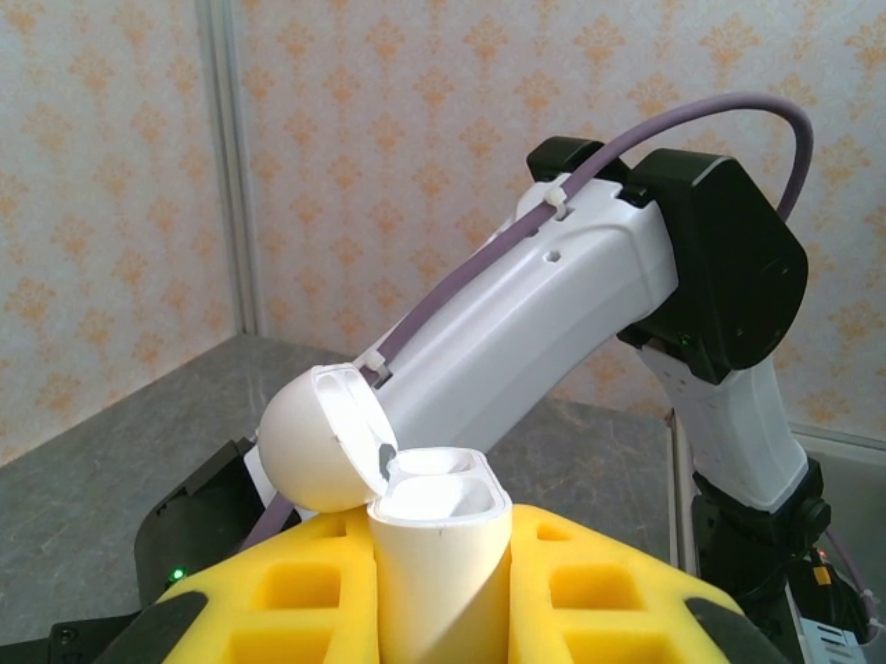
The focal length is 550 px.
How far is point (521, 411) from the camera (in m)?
0.210
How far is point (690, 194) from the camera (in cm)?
19.0
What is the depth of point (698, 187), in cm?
18.9
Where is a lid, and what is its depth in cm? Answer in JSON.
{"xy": [327, 443], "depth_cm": 7.0}
